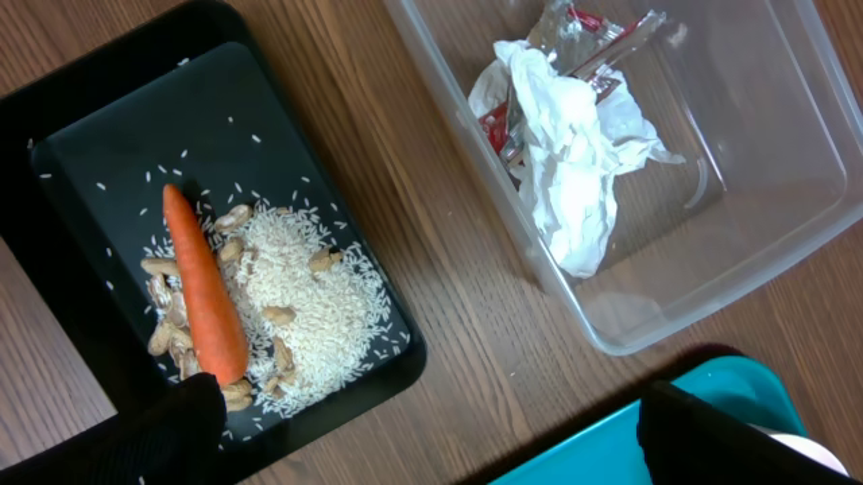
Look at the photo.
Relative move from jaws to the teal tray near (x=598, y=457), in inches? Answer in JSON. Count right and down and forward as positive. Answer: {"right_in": 4.9, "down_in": 8.7, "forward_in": 6.1}
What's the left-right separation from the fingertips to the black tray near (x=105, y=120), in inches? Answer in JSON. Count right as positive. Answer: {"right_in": -8.7}
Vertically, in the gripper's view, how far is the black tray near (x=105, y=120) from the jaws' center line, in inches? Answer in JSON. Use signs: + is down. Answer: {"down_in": -0.7}
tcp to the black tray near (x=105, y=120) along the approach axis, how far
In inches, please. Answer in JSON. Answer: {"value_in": 8.9}
